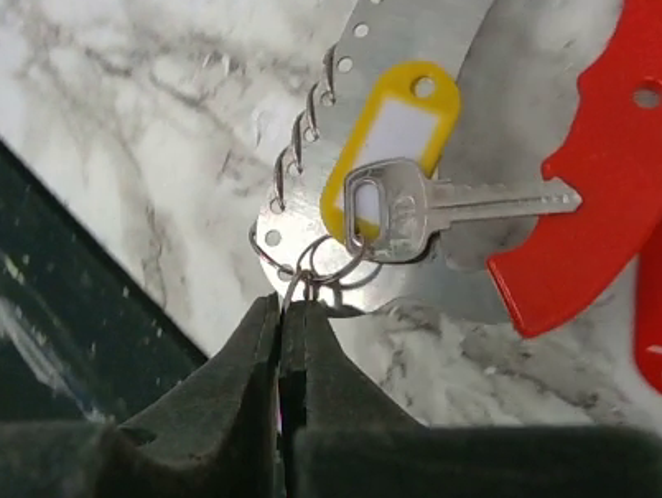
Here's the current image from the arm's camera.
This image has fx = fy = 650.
Q1. How far away does the point at 206,88 sit from the point where this was shot (inches)? Number only.
A1. 9.3

Q2. How far away does the point at 549,182 sit from the point where this was shot (inches)? Number only.
A2. 5.8

Q3. How far away does the point at 94,33 sit from the point where this was shot (inches)? Number only.
A3. 10.4

Q4. How far away does the point at 402,244 sit from the point where this was shot (inches)? Number only.
A4. 5.6

Q5. How far away does the point at 379,208 sit from the point where this was shot (inches)? Number only.
A5. 5.7

Q6. How far away does the point at 435,213 sit from the point where this was shot (inches)? Number only.
A6. 5.5

